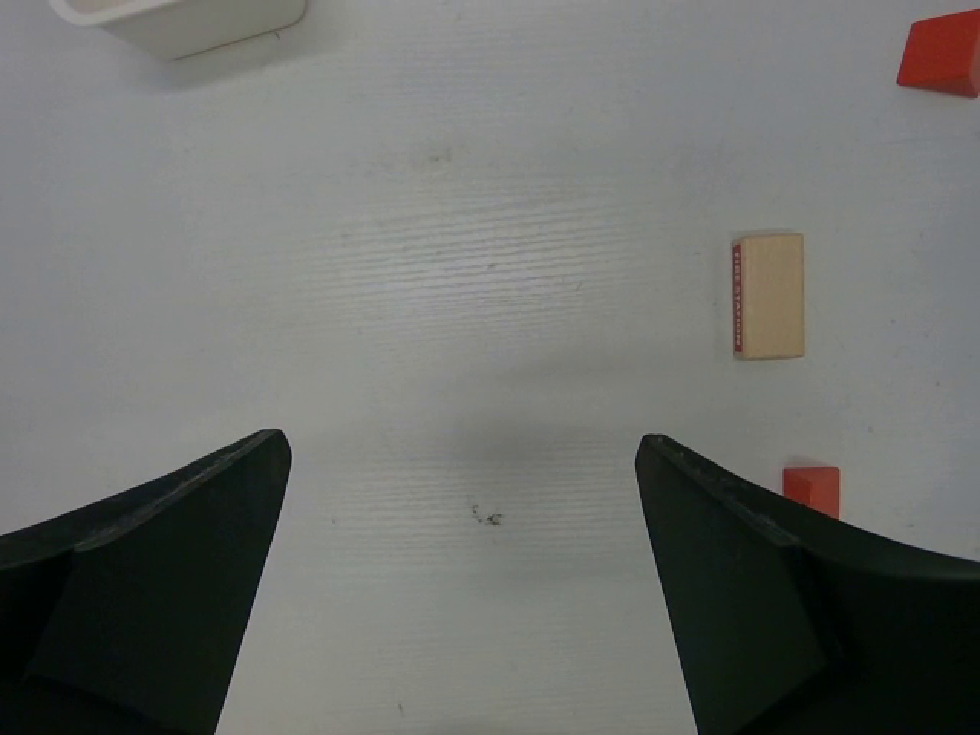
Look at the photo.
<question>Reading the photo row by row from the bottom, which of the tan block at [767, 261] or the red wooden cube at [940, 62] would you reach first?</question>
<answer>The tan block.</answer>
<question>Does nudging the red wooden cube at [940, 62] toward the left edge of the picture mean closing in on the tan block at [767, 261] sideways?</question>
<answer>Yes.</answer>
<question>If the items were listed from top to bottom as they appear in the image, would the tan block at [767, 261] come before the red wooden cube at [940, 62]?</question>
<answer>No.</answer>
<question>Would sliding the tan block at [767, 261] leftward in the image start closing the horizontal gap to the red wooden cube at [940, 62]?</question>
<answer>No.</answer>
